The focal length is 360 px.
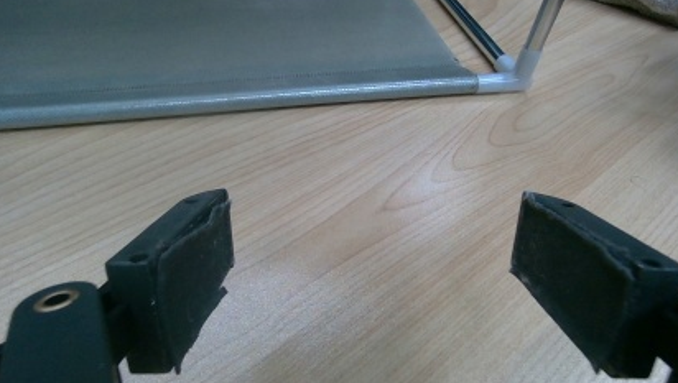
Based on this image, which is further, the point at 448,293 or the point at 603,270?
the point at 448,293

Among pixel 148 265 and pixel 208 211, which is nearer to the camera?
pixel 148 265

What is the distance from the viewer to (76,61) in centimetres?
22.4

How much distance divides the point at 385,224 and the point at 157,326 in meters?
0.10

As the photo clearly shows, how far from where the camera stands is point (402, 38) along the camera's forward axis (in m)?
0.26

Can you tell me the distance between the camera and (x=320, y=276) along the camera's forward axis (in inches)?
5.43

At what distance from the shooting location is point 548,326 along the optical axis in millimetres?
129

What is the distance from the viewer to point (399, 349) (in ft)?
0.40

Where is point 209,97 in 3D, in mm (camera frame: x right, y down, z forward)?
(-71, -52, 196)

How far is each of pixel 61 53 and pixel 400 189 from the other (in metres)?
0.23

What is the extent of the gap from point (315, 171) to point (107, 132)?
112mm

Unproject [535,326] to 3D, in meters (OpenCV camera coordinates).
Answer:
(0.071, 0.049, 0.129)

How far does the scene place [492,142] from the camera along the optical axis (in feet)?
0.63

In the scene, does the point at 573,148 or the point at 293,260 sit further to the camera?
the point at 573,148

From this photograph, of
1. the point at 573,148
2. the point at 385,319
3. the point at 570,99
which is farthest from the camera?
the point at 570,99

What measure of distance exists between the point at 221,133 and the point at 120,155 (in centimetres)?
4.9

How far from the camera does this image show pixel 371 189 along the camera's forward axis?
0.17m

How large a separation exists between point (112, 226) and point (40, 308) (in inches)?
4.00

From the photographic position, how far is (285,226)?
0.15 metres

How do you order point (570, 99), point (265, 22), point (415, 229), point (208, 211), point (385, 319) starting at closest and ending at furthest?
1. point (208, 211)
2. point (385, 319)
3. point (415, 229)
4. point (570, 99)
5. point (265, 22)

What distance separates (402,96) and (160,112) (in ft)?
0.45

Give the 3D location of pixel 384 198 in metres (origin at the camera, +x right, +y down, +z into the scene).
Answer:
(0.021, 0.003, 0.164)

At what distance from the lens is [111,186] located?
162 mm
